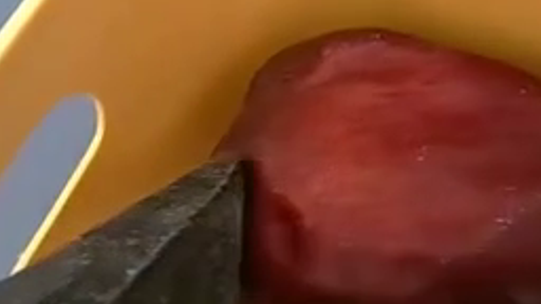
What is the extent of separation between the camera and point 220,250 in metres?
0.09

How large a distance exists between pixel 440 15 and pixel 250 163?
0.04 metres

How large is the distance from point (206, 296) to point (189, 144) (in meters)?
0.05

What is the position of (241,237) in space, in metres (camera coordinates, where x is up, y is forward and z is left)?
(-0.012, 0.102, 0.004)

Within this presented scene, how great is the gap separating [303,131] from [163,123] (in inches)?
1.19

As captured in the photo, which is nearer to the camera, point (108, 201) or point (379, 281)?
point (379, 281)

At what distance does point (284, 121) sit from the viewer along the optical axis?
0.352ft

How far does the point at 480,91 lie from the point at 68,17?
0.06 m

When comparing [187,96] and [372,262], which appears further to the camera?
[187,96]

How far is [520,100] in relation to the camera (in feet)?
0.33

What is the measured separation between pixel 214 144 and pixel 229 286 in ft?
0.14

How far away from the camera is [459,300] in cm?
9.2

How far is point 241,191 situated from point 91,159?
0.097 feet

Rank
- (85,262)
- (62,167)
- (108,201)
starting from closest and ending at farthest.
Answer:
(85,262) → (108,201) → (62,167)

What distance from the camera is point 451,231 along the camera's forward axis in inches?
3.66

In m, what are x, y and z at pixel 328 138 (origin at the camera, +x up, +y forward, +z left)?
(0.002, 0.103, -0.009)

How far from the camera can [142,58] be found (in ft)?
0.37

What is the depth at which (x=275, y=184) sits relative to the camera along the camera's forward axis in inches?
4.03

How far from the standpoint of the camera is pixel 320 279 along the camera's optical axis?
0.10m

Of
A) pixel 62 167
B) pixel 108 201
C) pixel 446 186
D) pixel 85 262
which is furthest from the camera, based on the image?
pixel 62 167

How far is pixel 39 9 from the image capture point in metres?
0.10

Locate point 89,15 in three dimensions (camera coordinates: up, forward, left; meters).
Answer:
(0.020, 0.102, 0.026)

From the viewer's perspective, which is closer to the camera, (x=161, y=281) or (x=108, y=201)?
(x=161, y=281)
